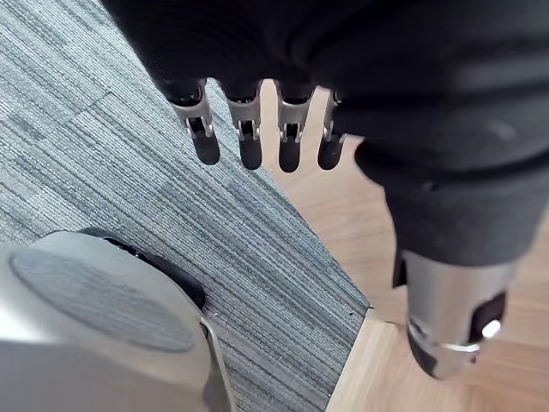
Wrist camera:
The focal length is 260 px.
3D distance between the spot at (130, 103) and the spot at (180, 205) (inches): 7.1
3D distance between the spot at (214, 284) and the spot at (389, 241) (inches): 10.5
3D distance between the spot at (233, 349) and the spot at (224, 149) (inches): 13.1
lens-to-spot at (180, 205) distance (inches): 16.2
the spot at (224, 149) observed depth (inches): 18.4
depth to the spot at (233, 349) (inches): 15.8
